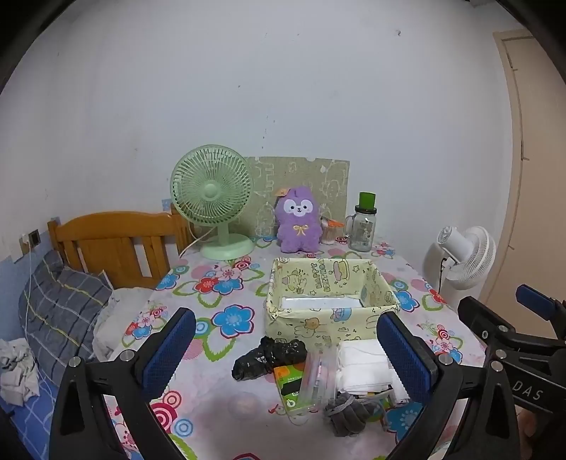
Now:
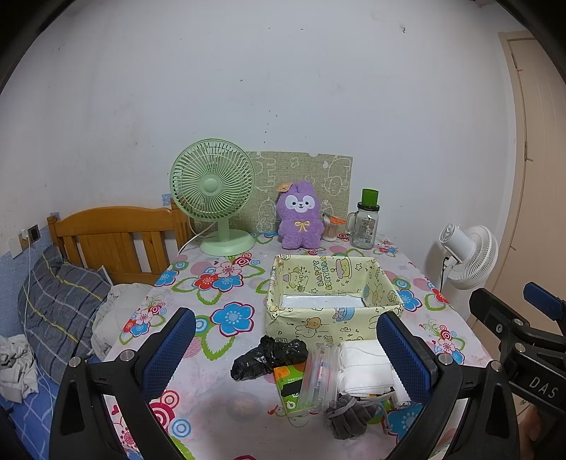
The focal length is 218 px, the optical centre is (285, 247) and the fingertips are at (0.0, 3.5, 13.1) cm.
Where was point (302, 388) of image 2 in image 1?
[302, 387]
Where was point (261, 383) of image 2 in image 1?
[261, 383]
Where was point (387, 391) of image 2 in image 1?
[385, 389]
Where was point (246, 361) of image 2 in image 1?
[247, 361]
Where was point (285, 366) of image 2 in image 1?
[285, 366]
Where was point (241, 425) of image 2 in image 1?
[242, 423]
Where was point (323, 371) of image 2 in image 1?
[322, 370]
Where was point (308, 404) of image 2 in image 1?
[307, 402]
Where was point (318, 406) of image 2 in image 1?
[318, 404]
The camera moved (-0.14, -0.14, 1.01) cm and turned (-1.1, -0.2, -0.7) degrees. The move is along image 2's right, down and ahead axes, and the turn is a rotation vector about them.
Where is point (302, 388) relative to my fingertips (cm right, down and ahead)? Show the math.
Match in image 1: (302, 387)
Lens distortion: too large to triangulate
Estimated depth ≈ 22.4 cm
Right of the camera ≈ 2.2 cm
Down from the camera ≈ 17.2 cm
Offset = (right, down, depth) - fingertips = (2.2, 17.2, 22.4) - (0.0, 3.5, 13.1) = (2.2, 13.7, 9.3) cm
Between the fingers? no
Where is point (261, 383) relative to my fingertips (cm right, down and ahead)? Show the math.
Match in image 1: (261, 383)
Lens distortion: too large to triangulate
Estimated depth ≈ 26.4 cm
Right of the camera ≈ -3.4 cm
Down from the camera ≈ 19.3 cm
Offset = (right, down, depth) - fingertips = (-3.4, 19.3, 26.4) - (0.0, 3.5, 13.1) = (-3.4, 15.8, 13.3) cm
Between the fingers? no
